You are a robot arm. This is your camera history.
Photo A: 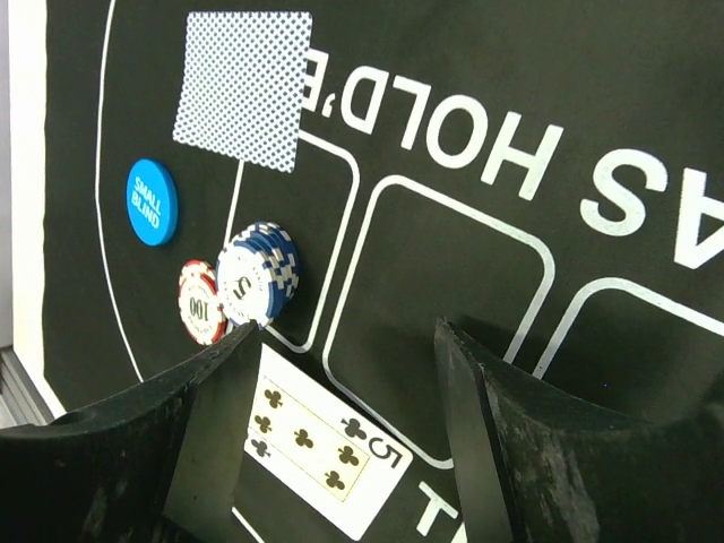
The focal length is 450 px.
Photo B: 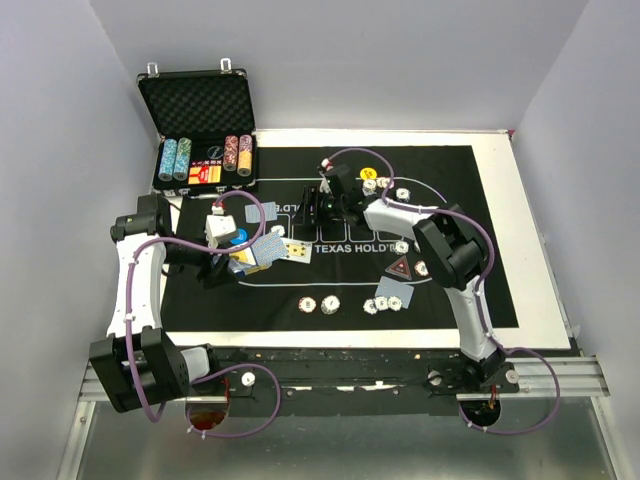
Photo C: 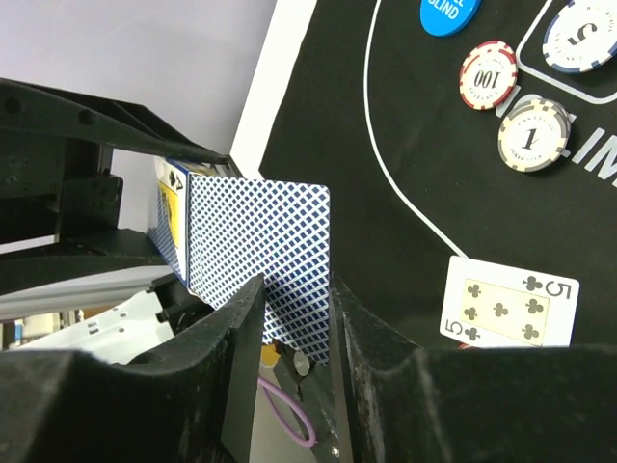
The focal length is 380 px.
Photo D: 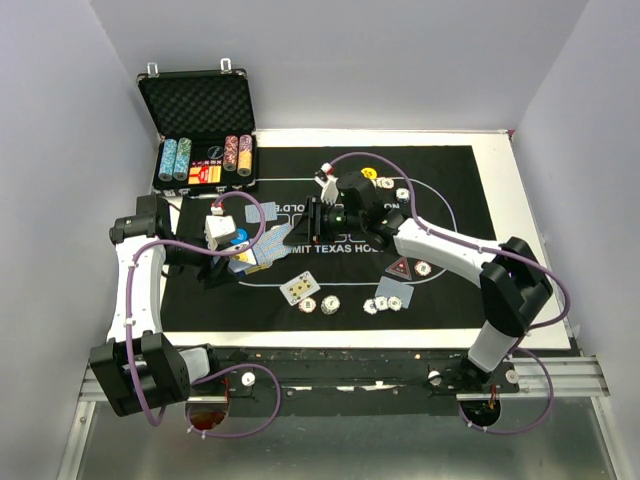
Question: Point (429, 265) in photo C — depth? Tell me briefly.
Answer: Roughly 12.2 inches.

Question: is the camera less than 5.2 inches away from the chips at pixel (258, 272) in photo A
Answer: No

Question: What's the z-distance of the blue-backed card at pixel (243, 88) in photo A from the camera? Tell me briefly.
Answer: The blue-backed card at pixel (243, 88) in photo A sits about 8.0 inches away.

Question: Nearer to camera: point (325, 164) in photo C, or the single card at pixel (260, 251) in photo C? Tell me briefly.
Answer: The single card at pixel (260, 251) in photo C sits closer.

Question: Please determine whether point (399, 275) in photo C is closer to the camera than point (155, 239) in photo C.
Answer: No

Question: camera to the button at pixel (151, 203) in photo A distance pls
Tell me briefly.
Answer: 10.1 inches or so.

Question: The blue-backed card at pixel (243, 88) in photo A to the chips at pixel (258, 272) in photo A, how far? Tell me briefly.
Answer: About 3.4 inches, straight-line.

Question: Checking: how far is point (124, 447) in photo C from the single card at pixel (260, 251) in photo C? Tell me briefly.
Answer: It's about 4.7 inches.

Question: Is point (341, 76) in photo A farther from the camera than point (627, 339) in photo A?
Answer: Yes

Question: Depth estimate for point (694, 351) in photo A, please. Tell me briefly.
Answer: Depth: 4.4 inches.

